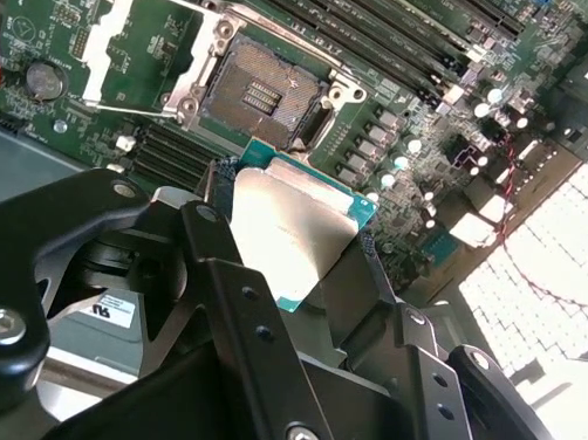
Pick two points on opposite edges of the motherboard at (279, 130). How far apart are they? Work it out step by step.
True size ~ 31.8 cm
Edges: (19, 130), (539, 130)
Size in the image = 539 - 19 = 520 px
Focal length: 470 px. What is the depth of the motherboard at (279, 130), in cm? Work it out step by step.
Depth = focal length * true size / size in the image = 470 * 31.8 / 520 = 28.7 cm
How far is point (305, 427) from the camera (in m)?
0.066
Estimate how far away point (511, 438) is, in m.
0.097
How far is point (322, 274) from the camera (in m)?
0.161
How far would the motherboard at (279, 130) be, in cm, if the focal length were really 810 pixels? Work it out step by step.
Depth = focal length * true size / size in the image = 810 * 31.8 / 520 = 49.5 cm
